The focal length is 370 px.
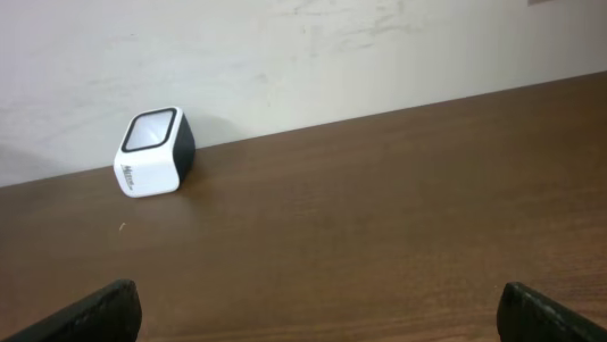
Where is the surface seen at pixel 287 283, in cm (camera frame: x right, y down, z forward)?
(-1.4, 10.2, 33.6)

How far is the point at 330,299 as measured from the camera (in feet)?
1.018

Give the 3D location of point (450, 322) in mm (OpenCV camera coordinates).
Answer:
(108, 111, 267)

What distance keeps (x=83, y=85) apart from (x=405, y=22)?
0.521 meters

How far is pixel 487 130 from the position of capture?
0.495 metres

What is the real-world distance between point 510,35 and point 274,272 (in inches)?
19.51

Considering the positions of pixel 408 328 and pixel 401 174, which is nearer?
pixel 408 328

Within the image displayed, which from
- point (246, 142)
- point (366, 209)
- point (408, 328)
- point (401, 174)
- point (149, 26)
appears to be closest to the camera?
point (408, 328)

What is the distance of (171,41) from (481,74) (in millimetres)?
490

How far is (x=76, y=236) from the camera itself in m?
0.488

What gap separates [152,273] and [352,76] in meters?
0.400

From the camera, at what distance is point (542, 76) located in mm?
574

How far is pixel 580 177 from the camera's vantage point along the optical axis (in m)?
0.369

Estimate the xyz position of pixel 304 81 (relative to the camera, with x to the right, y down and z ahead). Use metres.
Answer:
(0.002, -0.145, 0.592)

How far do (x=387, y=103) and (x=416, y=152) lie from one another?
6.05 inches

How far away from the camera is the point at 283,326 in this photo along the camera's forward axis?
297 mm

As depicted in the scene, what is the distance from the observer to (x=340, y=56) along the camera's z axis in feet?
1.867

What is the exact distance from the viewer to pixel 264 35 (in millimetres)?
558

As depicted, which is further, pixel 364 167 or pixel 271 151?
pixel 271 151

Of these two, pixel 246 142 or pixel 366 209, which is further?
pixel 246 142

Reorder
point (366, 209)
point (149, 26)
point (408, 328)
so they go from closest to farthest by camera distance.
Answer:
point (408, 328) → point (366, 209) → point (149, 26)

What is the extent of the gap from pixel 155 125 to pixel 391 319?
440mm

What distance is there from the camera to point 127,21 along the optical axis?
1.820ft
